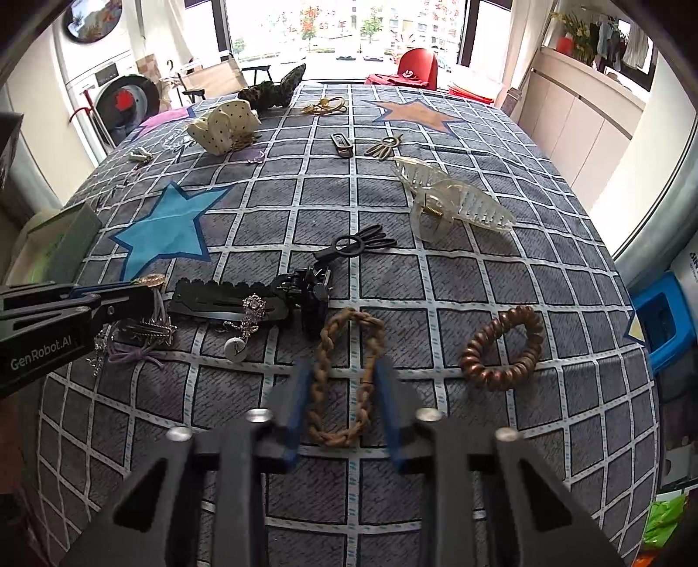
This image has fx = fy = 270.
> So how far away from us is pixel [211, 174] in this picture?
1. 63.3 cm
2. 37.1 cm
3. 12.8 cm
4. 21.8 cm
4
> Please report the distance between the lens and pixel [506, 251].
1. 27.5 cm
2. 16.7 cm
2
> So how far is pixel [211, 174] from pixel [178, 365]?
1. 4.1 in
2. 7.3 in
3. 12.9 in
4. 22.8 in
2
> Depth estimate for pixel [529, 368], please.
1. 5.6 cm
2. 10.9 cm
2
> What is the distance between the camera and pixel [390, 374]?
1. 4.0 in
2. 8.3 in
1
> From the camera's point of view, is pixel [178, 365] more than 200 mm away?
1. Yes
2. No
2
